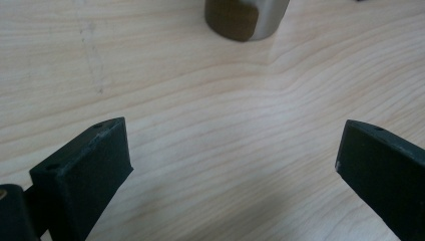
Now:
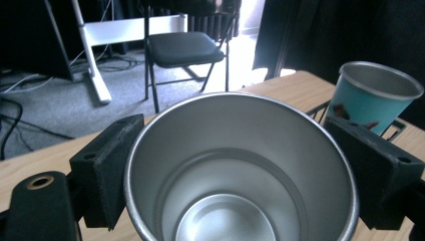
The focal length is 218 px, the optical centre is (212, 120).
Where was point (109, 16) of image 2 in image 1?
out of view
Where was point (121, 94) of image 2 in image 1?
out of view
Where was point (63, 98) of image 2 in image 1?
out of view
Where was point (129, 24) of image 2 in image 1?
out of view
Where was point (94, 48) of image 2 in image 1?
out of view
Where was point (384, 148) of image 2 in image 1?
on the gripper
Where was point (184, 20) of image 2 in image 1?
out of view
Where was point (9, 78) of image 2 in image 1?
out of view
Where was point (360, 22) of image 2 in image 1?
out of view
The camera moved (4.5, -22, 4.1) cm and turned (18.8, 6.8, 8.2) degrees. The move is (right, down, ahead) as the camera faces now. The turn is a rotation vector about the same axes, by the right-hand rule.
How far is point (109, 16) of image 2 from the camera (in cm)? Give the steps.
Match in image 1: out of view, so can't triangulate
Depth ≈ 170.6 cm
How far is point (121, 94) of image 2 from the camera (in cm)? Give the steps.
Match in image 1: out of view, so can't triangulate
Depth ≈ 153.7 cm
